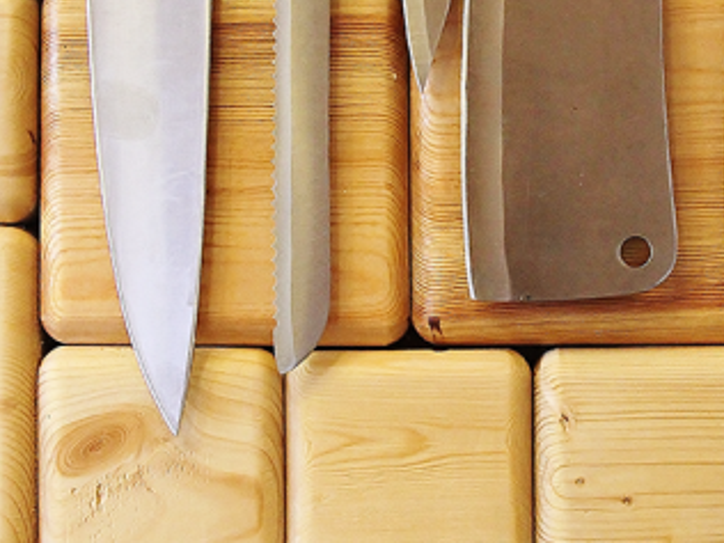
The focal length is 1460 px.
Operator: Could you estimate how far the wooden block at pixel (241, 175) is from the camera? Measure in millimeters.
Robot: 585
